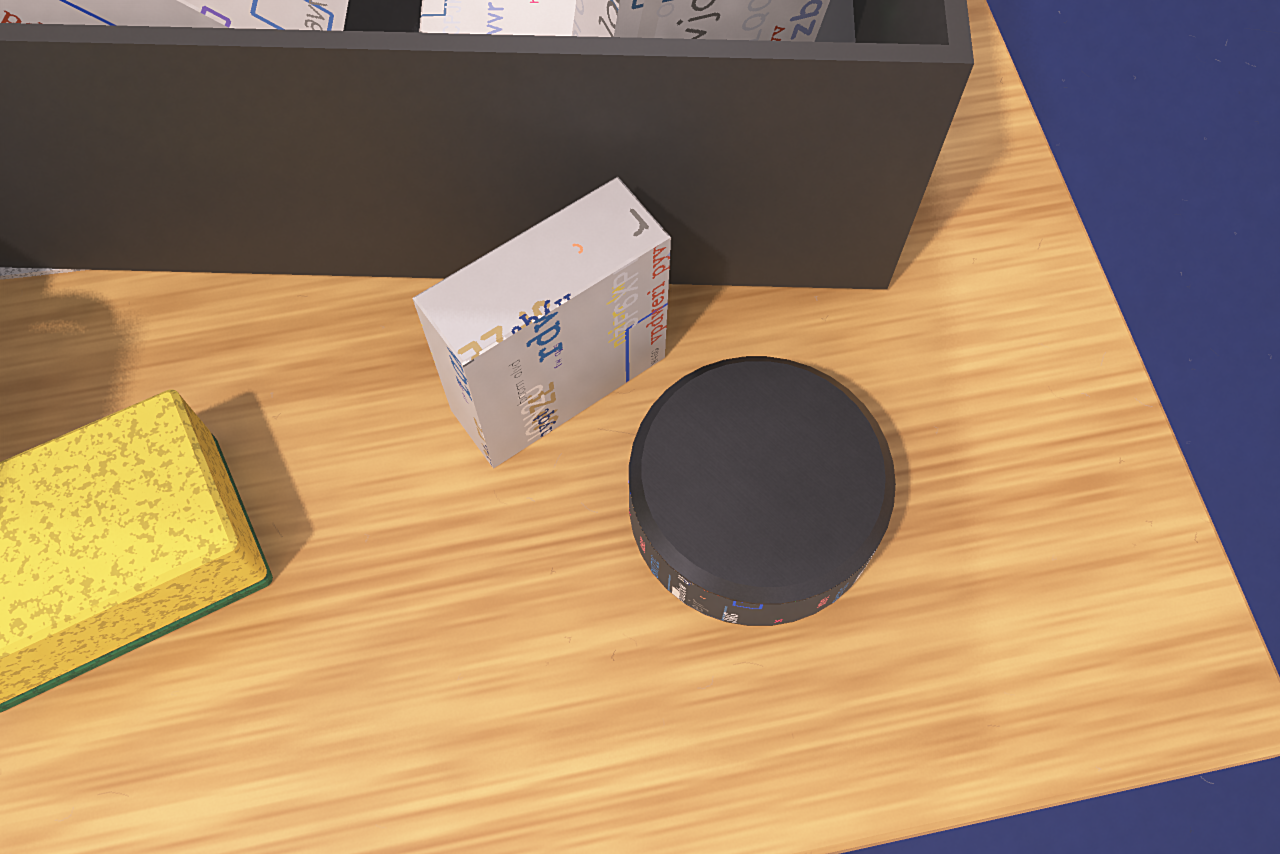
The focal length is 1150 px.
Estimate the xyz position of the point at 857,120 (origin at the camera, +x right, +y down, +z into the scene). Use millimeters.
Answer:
(65, -91, 340)

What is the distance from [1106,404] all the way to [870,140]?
13.9cm

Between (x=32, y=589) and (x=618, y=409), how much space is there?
0.193 metres

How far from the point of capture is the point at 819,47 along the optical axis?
319 mm

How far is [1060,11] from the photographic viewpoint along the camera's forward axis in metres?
1.448

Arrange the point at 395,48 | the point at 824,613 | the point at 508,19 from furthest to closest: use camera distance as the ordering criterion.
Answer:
the point at 508,19 > the point at 824,613 > the point at 395,48

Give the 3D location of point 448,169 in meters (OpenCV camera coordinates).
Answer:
(-0.061, -0.082, 0.367)

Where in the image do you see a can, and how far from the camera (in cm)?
(759, 490), 35.8 cm

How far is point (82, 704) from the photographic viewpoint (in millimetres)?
365

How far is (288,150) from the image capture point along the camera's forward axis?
36.0cm

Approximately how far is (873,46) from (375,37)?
139 mm

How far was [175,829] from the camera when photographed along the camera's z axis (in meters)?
0.349

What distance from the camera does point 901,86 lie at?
0.326 metres

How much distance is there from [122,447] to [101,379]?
0.068m

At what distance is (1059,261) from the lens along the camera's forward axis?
435 mm

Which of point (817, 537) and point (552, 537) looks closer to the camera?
point (817, 537)

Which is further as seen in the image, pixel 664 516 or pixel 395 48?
pixel 664 516

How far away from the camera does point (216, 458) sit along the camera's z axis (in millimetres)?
381
